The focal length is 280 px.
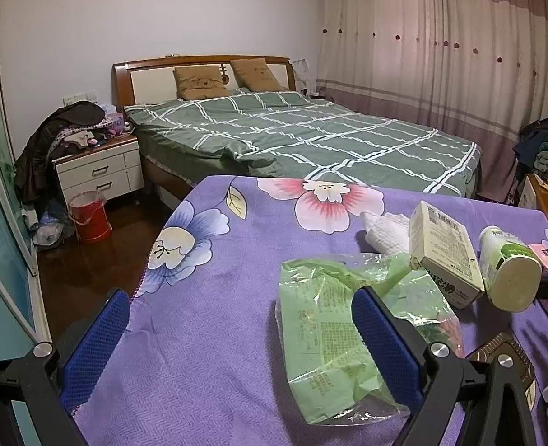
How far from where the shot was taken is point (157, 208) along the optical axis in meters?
1.770

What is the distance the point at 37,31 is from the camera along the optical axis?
3.311 feet

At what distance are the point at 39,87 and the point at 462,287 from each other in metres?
2.257

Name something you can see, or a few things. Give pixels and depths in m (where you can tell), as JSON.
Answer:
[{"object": "purple flowered cloth", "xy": [195, 370], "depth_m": 0.161}, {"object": "green-and-white bottle", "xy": [511, 275]}, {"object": "cream carton", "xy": [445, 252], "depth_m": 0.223}, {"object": "crumpled green plastic wrapper", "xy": [335, 343], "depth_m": 0.160}]

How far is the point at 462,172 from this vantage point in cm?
107.4

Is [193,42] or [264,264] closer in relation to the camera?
[264,264]

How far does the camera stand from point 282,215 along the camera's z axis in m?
0.323

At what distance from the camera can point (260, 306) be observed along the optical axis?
0.700ft

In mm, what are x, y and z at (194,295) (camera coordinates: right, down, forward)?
(-64, 60, 216)

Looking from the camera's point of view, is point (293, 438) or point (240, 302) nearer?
point (293, 438)

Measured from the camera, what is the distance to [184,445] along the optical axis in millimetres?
114

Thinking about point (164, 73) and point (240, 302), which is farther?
point (164, 73)

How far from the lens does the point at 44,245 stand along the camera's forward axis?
124.8 centimetres

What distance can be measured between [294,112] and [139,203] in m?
1.334

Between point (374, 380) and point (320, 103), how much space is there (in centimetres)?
275.8

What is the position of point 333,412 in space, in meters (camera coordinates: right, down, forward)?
(0.036, 0.101, 0.122)

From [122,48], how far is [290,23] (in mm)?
1883

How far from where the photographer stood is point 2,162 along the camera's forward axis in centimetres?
95.8
